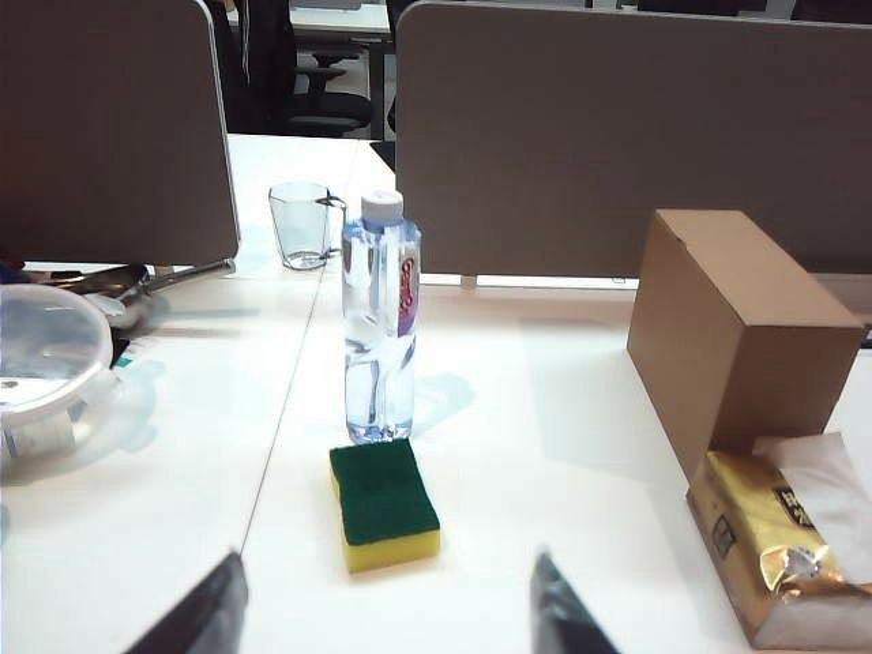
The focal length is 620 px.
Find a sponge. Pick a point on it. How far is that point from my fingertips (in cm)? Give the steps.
Where the fingertips would meet: pixel (387, 576), depth ≈ 9.5 cm
Sponge: pixel (384, 504), depth ≈ 47.3 cm
Forward = object depth - fingertip depth = 47.3 - 9.5 = 37.8 cm
Right of the fingertips ≈ -3.9 cm
Down from the fingertips ≈ 9.7 cm
Distance = √(forward² + right² + down²) = √(37.8² + (-3.9)² + 9.7²) = 39.2 cm
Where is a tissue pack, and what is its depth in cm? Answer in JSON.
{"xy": [782, 559], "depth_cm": 41.0}
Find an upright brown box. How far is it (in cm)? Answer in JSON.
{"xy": [736, 335], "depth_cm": 46.0}
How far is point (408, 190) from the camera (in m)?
0.762
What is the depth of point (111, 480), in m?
0.519
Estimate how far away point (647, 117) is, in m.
0.728
